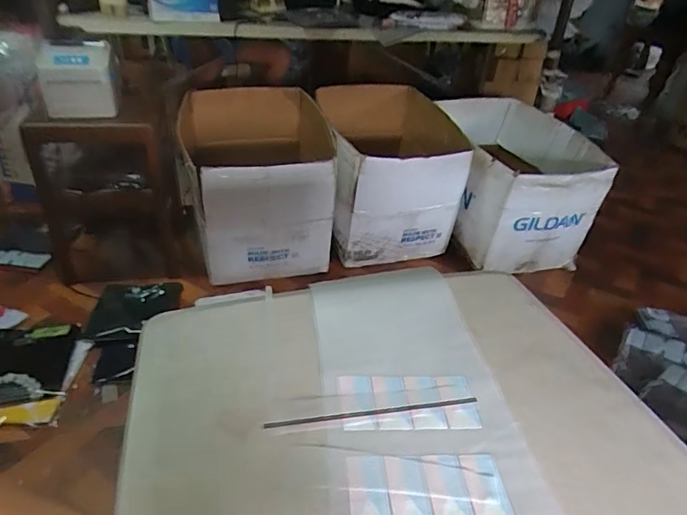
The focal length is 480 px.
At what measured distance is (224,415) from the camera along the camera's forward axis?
0.43 m

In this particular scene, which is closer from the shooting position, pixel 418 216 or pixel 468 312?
pixel 468 312

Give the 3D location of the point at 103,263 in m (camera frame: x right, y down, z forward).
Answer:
(-0.785, 0.019, 1.572)

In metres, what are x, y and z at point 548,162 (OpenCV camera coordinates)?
(0.805, -0.374, 1.890)

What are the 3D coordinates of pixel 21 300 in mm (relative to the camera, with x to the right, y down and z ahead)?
(-938, 125, 1400)

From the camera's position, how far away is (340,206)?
1574 millimetres

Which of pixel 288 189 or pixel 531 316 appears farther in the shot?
pixel 288 189

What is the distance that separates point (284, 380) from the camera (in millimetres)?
462

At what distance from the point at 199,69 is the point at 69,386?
1.42 metres

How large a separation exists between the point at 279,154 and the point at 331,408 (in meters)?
1.25

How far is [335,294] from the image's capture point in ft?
1.90

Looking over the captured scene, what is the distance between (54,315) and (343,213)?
0.91 metres

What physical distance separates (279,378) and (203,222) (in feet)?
3.53

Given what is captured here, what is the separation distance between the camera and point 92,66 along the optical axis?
117.6 centimetres

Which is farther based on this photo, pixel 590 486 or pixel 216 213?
pixel 216 213

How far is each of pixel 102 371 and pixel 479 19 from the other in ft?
5.88

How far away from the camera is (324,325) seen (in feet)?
1.73

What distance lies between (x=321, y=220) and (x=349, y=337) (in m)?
1.03

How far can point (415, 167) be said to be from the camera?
1479 mm

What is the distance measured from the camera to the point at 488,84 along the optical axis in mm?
2374

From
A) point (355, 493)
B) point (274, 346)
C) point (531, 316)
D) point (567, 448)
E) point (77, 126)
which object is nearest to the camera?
point (355, 493)

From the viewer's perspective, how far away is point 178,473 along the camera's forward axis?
382 millimetres

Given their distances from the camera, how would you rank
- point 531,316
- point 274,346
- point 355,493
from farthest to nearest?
point 531,316 > point 274,346 > point 355,493
